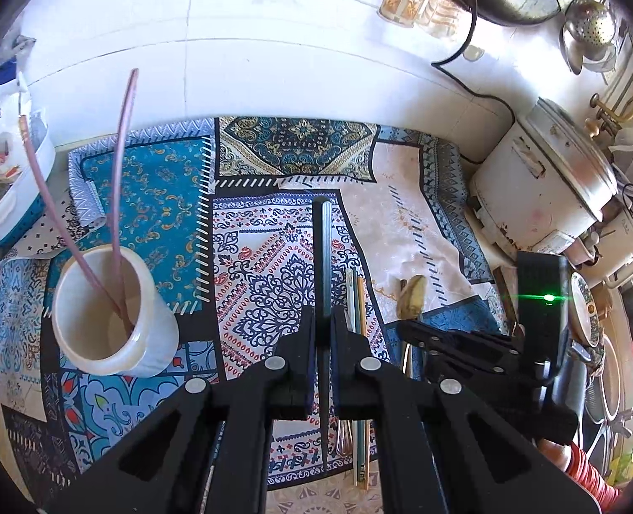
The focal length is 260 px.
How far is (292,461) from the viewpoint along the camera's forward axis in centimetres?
18.0

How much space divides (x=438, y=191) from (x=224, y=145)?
14.32 inches

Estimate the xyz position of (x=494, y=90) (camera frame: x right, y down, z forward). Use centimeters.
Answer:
(31.3, -29.3, 30.1)

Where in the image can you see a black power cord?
[471,89]

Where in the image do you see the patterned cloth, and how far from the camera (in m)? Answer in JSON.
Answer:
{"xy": [156, 197], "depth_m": 0.278}

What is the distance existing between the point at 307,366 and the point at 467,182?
0.514 meters

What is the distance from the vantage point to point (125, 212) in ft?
0.838

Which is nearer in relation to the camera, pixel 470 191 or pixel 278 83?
pixel 278 83

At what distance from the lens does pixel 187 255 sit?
0.254 m

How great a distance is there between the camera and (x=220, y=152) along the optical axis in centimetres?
33.3

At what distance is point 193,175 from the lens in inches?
12.17

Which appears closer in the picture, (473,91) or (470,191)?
(473,91)

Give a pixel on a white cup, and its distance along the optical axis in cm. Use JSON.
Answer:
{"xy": [110, 314], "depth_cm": 15.8}

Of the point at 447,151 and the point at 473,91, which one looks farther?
the point at 447,151

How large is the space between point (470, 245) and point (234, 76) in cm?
44.2

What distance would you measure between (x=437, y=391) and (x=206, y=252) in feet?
0.841

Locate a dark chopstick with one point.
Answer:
(322,255)

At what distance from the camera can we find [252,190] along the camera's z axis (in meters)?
0.321

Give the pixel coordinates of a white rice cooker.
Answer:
(546, 188)

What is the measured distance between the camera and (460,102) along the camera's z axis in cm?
33.2

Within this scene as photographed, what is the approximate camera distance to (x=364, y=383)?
73 mm

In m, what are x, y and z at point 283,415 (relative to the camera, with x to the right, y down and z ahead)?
(-0.010, 0.049, 0.068)
